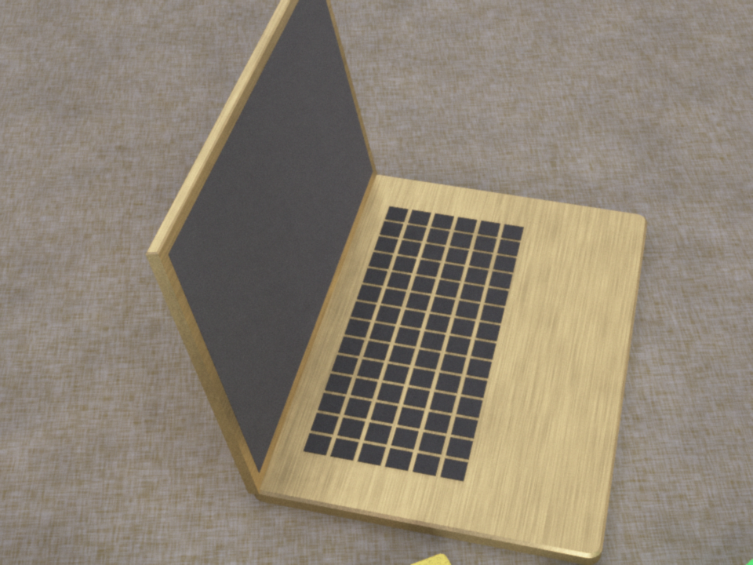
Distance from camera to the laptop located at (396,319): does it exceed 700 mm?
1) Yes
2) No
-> 1) Yes
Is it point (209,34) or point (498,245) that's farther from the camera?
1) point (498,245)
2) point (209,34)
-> 2) point (209,34)
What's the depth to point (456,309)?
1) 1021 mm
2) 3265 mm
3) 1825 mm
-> 1) 1021 mm
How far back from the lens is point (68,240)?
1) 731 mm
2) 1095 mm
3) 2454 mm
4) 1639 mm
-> 2) 1095 mm
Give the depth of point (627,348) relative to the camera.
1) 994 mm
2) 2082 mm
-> 1) 994 mm
